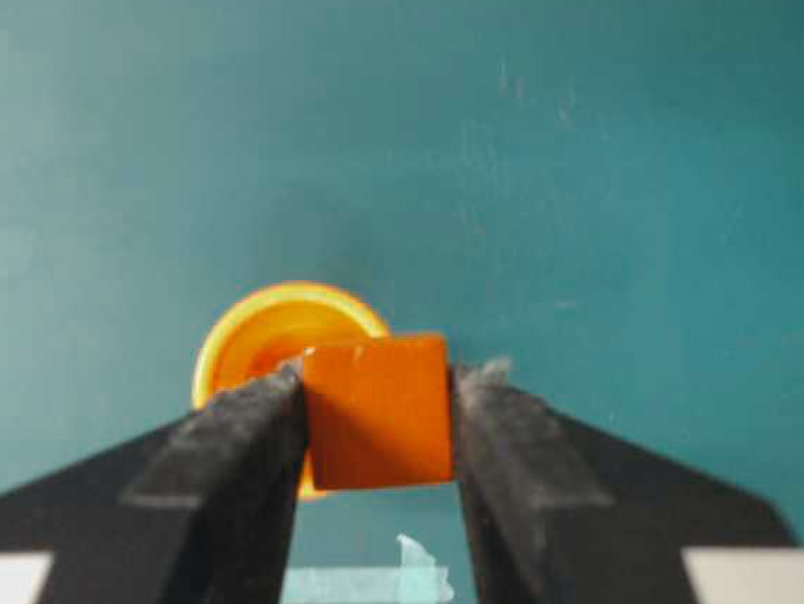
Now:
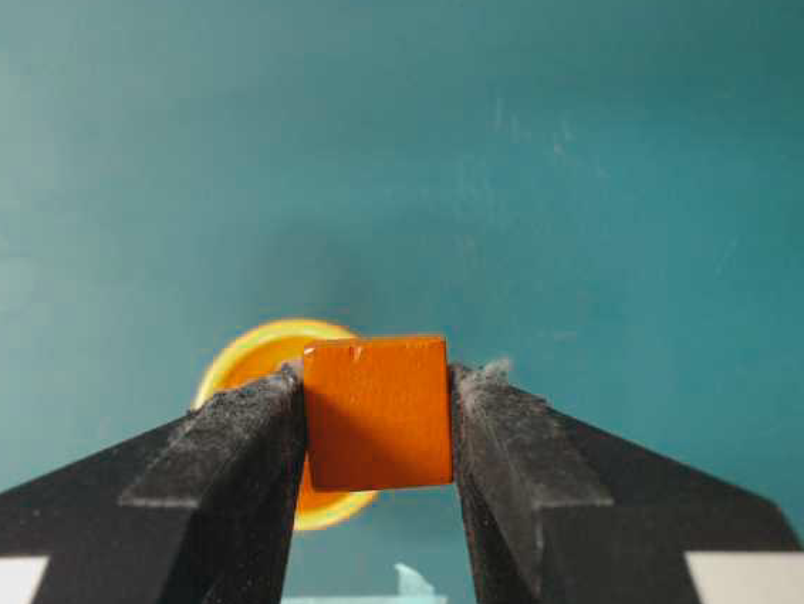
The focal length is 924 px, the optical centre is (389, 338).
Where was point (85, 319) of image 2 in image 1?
[85, 287]
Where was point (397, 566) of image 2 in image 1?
[398, 537]
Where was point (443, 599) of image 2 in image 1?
[445, 570]
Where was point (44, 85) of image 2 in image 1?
[44, 52]
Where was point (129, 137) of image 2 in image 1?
[130, 104]
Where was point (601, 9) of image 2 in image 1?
out of view
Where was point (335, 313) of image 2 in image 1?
[338, 283]
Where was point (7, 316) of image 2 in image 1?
[7, 284]
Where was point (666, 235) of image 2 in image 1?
[672, 206]
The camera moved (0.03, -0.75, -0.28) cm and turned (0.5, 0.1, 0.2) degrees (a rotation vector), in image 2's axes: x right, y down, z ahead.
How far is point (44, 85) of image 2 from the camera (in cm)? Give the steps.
Match in image 1: (44, 52)
Lens distortion: small
Without the rotation = (44, 52) rotated by (-0.5, -0.1, -0.2) degrees = (42, 62)
Disparity in y = 62 - 85 = -23 px
Pixels from centre = 62 - 338 = -276 px
Depth = (focal length × move down - pixels from centre × move ahead) / disparity = (924 × (-0.75) - (-276) × (-0.28)) / (-23) = (-693 - 77.28) / (-23) = -770.28 / (-23) = 33.5 cm
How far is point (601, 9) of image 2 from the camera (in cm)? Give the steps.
Match in image 1: out of view, so can't triangulate
Depth by eye ≈ 34.5 cm
